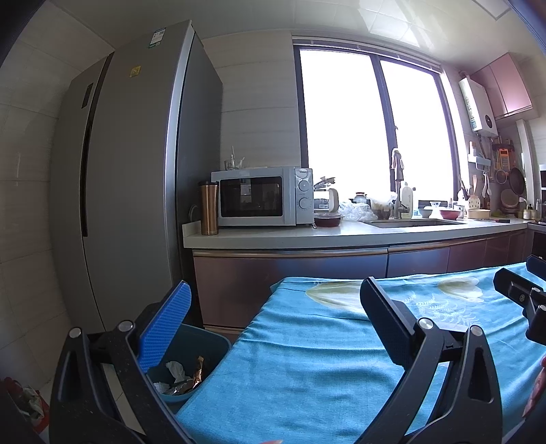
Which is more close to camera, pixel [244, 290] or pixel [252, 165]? pixel [244, 290]
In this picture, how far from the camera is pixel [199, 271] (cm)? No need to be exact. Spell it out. seventy-three centimetres
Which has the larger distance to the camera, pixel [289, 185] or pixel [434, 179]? pixel [434, 179]
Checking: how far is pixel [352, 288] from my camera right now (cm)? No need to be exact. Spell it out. forty-four centimetres
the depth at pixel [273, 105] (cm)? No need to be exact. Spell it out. one hundred twenty-one centimetres
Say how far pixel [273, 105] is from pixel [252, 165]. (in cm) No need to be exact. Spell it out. forty-two centimetres
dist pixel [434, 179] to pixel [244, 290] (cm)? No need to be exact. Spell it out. one hundred sixty-three centimetres
